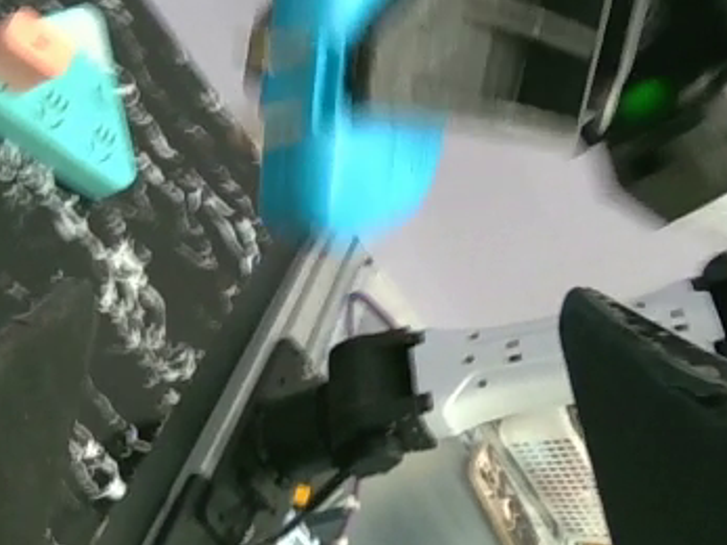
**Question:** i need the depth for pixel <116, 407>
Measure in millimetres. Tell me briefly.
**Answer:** The distance from the camera to pixel <116, 407> is 531 mm.

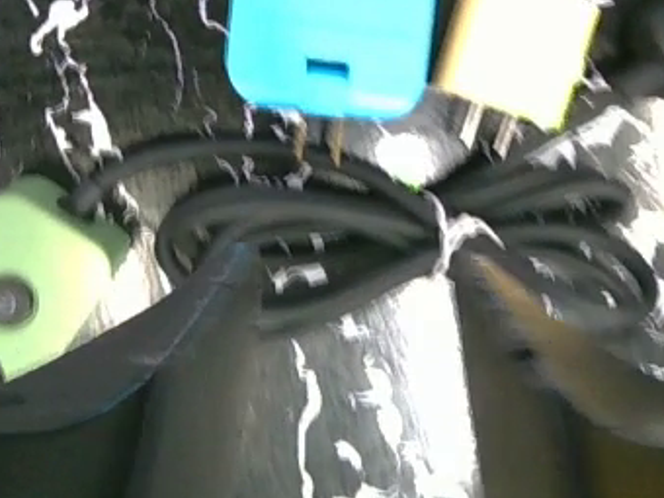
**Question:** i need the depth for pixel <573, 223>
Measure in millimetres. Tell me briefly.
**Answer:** The distance from the camera to pixel <573, 223> is 266 mm.

